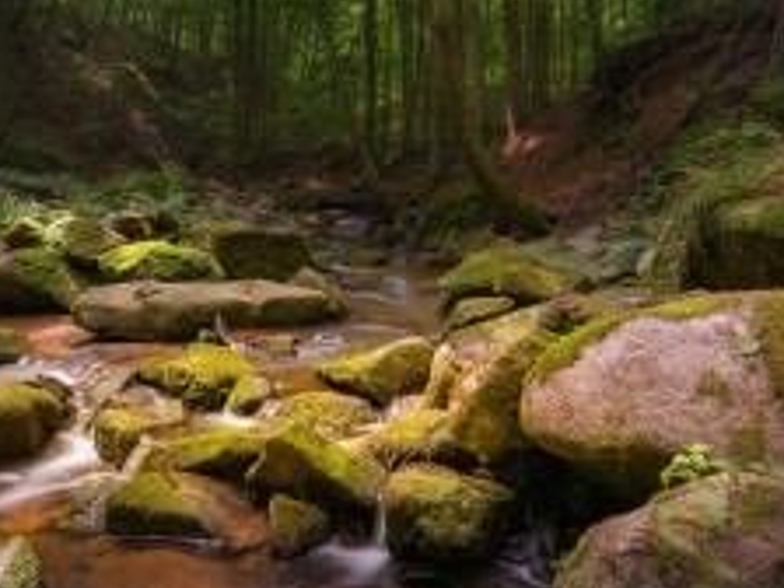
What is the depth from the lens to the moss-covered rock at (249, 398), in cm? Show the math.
Opposite edges: (227, 413), (267, 378)
Actual span across the line of sight ≈ 33.2 cm
Apparent span = √((267 - 227)² + (413 - 378)²) = 53 px
Focal length ≈ 880 px
Distance from the camera = focal length × actual span / apparent span = 880 × 33.2 / 53 = 551.2 cm
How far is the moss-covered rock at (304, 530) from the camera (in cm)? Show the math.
Opposite edges: (267, 527), (334, 527)
Actual span across the line of sight ≈ 29.9 cm
Apparent span = 334 - 267 = 67 px
Distance from the camera = focal length × actual span / apparent span = 880 × 29.9 / 67 = 392.7 cm
